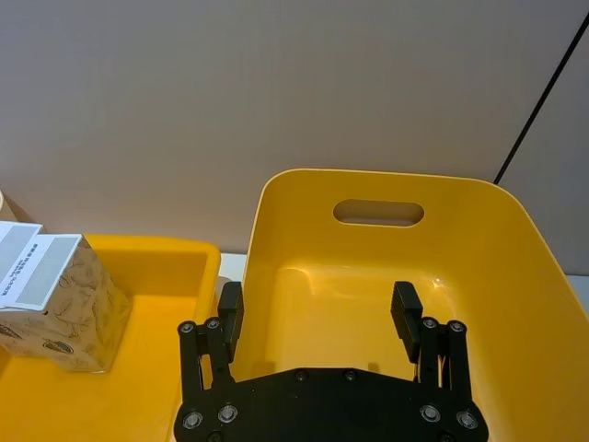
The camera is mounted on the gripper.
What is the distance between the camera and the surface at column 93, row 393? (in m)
0.278 m
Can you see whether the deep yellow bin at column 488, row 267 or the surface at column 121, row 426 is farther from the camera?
The deep yellow bin at column 488, row 267
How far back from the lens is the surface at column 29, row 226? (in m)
0.259 m
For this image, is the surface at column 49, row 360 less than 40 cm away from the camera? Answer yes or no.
Yes
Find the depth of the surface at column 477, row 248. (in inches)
12.7 in
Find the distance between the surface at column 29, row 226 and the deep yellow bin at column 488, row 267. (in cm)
36.4 cm
